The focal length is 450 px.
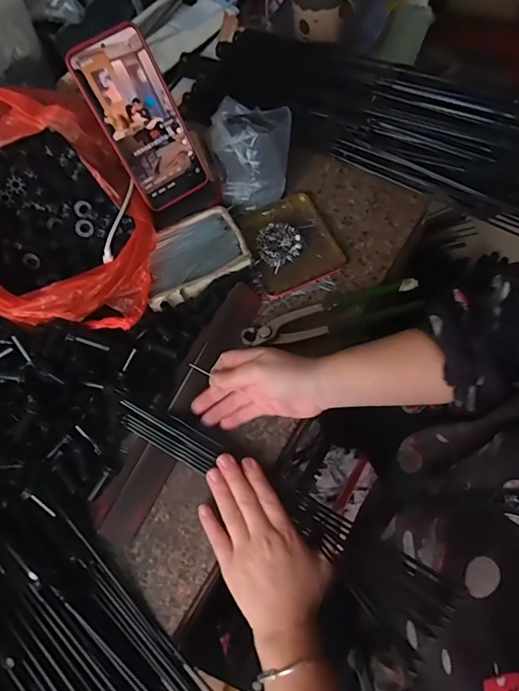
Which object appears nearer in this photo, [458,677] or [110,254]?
[458,677]

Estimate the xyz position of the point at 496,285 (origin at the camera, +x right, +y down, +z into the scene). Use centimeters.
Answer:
(19.3, -4.9, 37.1)

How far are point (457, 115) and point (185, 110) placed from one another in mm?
359

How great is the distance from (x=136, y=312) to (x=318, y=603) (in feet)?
1.072

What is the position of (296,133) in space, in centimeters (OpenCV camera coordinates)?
(4.8, -27.4, 58.6)

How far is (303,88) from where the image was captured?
1.838ft

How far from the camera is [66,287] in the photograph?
45.8 centimetres

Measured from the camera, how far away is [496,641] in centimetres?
25.0

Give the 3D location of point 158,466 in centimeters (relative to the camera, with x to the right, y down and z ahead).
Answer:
(-10.2, 12.3, 46.0)

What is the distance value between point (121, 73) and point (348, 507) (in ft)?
3.335

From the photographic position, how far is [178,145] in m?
0.488

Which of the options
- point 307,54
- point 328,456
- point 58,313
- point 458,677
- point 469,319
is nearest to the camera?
point 458,677

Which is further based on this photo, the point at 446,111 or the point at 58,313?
the point at 446,111

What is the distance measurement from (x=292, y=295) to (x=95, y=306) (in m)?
0.215

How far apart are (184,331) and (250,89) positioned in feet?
1.109

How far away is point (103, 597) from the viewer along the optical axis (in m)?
0.411

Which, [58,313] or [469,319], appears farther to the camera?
[58,313]

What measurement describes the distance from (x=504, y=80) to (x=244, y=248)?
1.164 metres

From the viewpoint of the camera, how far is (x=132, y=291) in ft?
1.641

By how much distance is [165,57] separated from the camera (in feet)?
2.164

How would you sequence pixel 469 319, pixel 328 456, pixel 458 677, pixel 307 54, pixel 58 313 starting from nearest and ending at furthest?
pixel 458 677
pixel 469 319
pixel 58 313
pixel 307 54
pixel 328 456

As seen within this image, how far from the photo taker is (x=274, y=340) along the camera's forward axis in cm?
48.9

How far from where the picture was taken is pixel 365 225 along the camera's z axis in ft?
1.787
